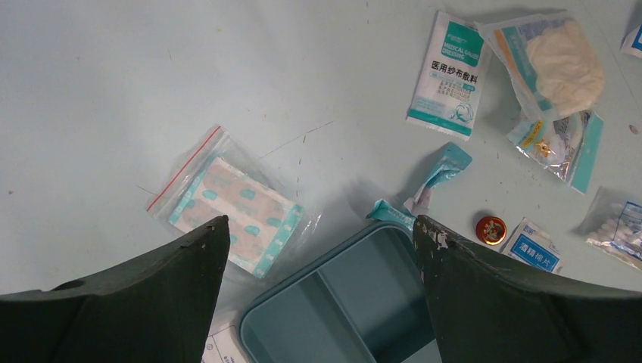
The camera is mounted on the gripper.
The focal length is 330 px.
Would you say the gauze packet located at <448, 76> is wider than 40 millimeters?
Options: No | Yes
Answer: Yes
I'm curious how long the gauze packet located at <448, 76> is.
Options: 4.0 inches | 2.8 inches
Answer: 4.0 inches
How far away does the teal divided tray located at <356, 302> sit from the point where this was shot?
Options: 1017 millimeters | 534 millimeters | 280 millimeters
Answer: 280 millimeters
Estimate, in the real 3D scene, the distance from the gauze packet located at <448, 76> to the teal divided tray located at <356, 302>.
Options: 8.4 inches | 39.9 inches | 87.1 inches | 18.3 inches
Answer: 8.4 inches
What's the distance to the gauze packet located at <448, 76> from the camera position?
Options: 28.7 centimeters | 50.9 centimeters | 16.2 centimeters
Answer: 28.7 centimeters
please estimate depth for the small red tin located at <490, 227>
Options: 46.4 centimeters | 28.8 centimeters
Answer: 28.8 centimeters
